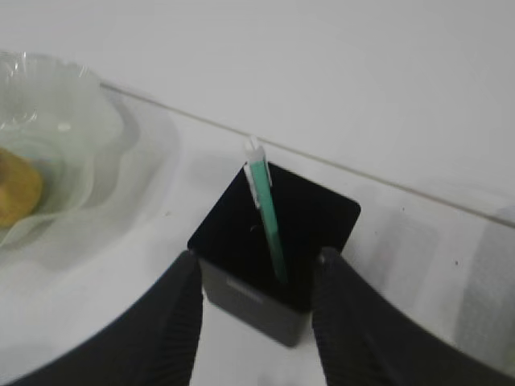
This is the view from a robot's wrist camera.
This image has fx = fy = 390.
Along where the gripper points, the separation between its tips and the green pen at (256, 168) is 11 cm.
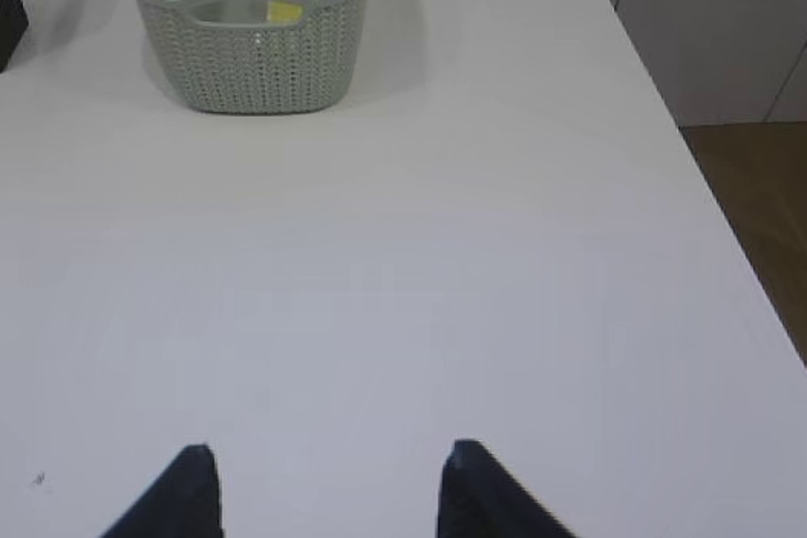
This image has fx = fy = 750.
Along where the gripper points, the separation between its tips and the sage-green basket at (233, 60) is 41 cm.
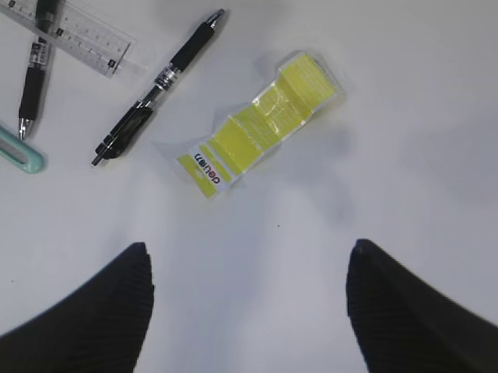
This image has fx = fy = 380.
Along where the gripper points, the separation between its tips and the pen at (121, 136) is 17 cm.
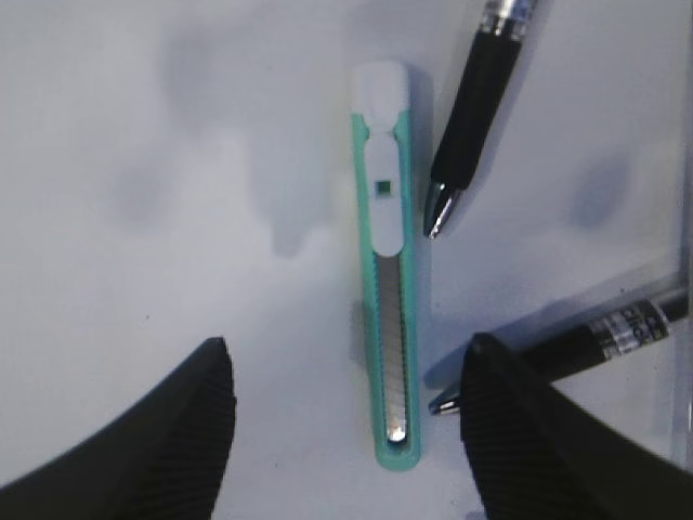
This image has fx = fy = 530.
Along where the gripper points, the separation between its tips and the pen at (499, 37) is 4 cm.
